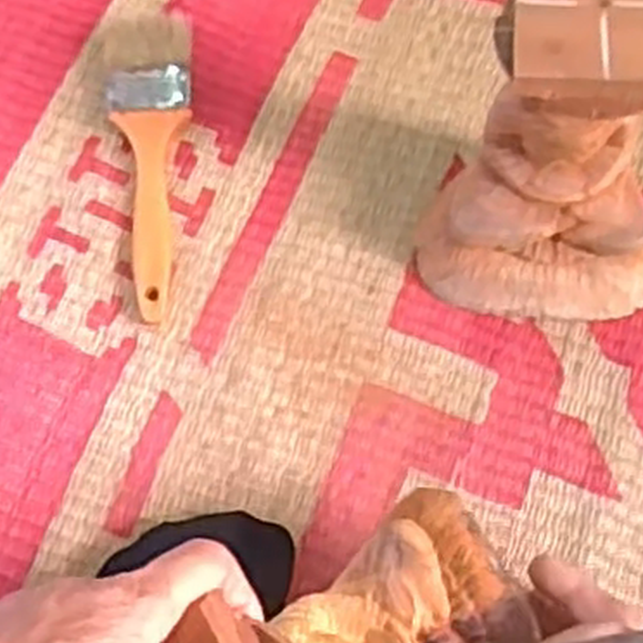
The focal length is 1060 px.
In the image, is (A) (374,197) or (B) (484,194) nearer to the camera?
(B) (484,194)

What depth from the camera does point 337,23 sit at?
61.7 cm

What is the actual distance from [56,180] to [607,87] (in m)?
0.316

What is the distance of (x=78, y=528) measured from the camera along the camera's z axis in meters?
0.525

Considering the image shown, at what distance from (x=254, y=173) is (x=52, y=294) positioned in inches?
5.01

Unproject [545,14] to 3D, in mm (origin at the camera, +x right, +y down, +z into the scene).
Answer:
(88, -120, 411)

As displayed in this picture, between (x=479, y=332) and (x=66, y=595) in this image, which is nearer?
(x=66, y=595)

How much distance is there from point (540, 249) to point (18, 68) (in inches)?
12.52

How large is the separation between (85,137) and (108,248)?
0.232 ft

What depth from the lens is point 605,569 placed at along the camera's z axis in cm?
49.9

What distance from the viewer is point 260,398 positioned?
1.780ft

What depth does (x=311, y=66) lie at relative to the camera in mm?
608

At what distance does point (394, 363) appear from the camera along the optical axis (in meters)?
0.544

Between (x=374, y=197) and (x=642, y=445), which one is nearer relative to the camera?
(x=642, y=445)

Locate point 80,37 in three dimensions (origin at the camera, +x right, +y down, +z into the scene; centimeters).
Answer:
(-14.1, -16.7, 62.2)

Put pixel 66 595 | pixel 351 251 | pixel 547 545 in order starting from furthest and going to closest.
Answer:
pixel 351 251
pixel 547 545
pixel 66 595

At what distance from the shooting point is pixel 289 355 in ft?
1.804

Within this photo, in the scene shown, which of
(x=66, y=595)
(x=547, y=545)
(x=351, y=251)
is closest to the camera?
(x=66, y=595)

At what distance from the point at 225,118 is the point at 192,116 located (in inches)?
0.72

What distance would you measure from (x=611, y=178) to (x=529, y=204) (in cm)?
4.1

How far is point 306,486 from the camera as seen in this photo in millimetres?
524

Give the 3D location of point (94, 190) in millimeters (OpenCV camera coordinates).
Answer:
(-124, -71, 581)

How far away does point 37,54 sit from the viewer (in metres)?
0.618
